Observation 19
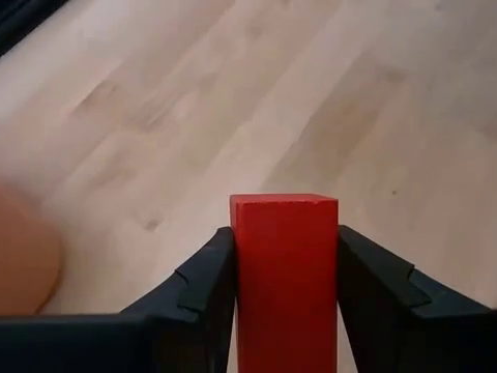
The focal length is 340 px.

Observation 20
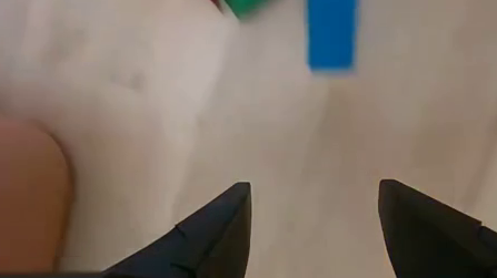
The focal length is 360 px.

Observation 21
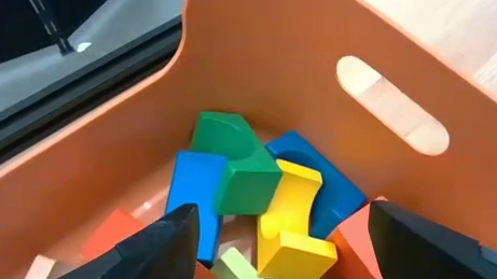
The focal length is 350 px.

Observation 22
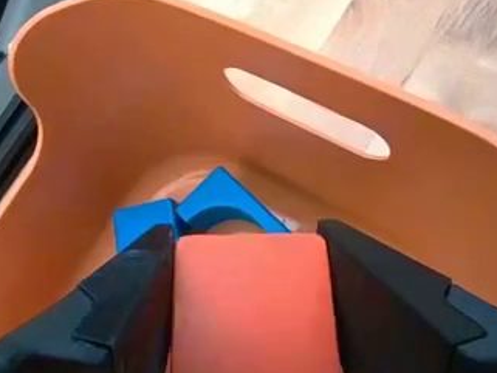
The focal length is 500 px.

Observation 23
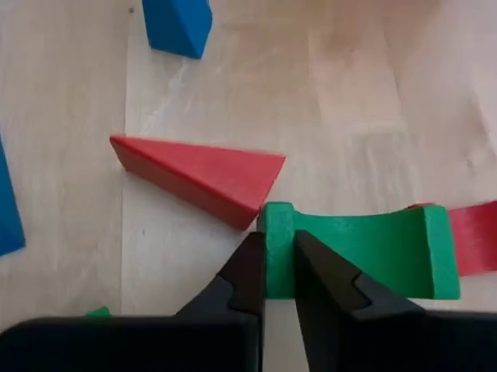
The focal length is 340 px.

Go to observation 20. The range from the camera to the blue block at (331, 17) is 22 cm.
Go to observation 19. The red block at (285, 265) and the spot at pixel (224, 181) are 19 cm apart.
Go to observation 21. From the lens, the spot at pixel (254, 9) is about 17 cm away.
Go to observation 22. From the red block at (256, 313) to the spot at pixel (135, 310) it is 3 cm.
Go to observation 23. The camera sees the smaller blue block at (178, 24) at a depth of 15 cm.
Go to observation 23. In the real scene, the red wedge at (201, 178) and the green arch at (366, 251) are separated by 6 cm, point to point.
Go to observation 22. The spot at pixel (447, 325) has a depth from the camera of 7 cm.
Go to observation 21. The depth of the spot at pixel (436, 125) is 26 cm.
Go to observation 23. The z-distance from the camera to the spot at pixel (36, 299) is 12 cm.
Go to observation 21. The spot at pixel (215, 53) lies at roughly 18 cm from the camera.
